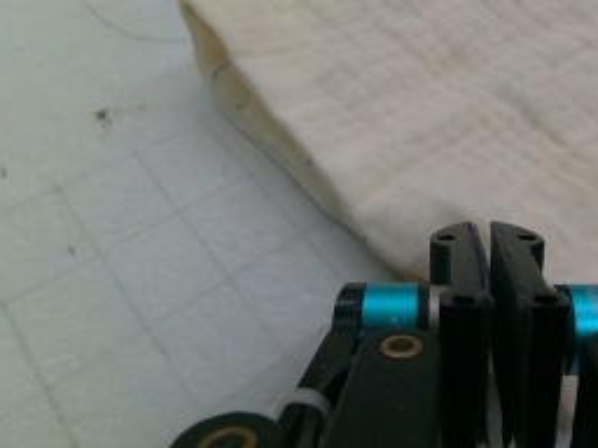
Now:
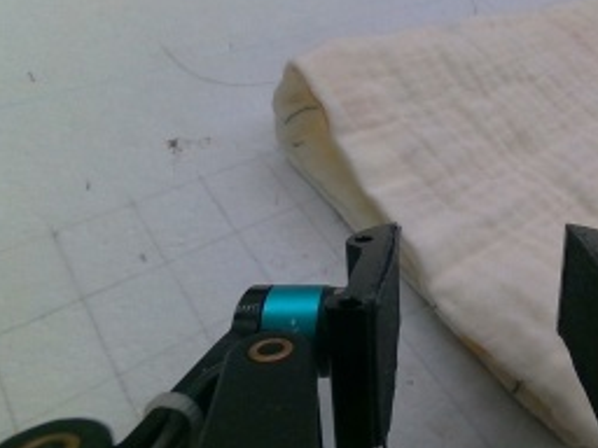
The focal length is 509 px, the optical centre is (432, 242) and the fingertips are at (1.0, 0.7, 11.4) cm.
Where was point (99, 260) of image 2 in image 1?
[20, 257]
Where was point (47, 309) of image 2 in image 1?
out of view
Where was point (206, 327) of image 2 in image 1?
[148, 326]
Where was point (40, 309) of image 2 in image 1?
out of view
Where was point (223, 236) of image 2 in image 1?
[163, 218]
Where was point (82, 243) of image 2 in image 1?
[0, 240]
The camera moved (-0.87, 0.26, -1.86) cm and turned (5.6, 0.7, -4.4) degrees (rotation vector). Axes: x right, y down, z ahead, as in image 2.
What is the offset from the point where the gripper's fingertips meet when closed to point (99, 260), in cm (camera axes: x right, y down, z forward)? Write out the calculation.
Same point in image 1: (20, 257)
Lens distortion: small
With the camera's turn undone = (20, 257) rotated by (-5.6, -0.7, 4.4) degrees = (6, 275)
Shift in x = 6 - 99 = -93 px
Pixels from centre = 6 - 432 = -426 px
Depth = (focal length * move right - pixels from centre * move ahead) / shift = (509 * (-0.87) - (-426) * (-1.86)) / (-93) = (-442.83 - 792.36) / (-93) = -1235.19 / (-93) = 13.3 cm
Right of the camera = (x - centre x) * depth / focal length = (99 - 432) * 13.3 / 509 = -8.7 cm
Down from the camera = (y - centre y) * depth / focal length = (260 - 242) * 13.3 / 509 = 0.5 cm
From the fingertips = (right, down, depth) - fingertips = (-8.7, 0.5, 13.3) - (1.0, 0.7, 11.4) = (-9.7, -0.2, 1.9) cm
Between the fingers? no
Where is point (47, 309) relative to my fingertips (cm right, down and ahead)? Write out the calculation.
Same point in image 1: out of view, so can't triangulate
Depth by eye ≈ 12.2 cm
Right of the camera = (x - centre x) * depth / focal length = (47 - 432) * 12.2 / 509 = -9.2 cm
Down from the camera = (y - centre y) * depth / focal length = (309 - 242) * 12.2 / 509 = 1.6 cm
From the fingertips = (right, down, depth) - fingertips = (-9.2, 1.6, 12.2) - (1.0, 0.7, 11.4) = (-10.2, 0.9, 0.8) cm
Between the fingers? no
